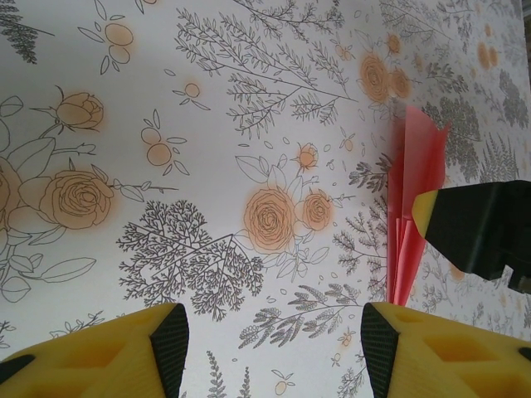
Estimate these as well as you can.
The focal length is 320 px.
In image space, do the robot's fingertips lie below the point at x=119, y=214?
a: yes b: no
a
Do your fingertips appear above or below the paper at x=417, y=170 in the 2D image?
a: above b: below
b
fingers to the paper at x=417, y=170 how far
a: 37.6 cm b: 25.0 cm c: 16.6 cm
b
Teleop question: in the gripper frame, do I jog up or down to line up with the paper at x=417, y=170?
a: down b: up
a
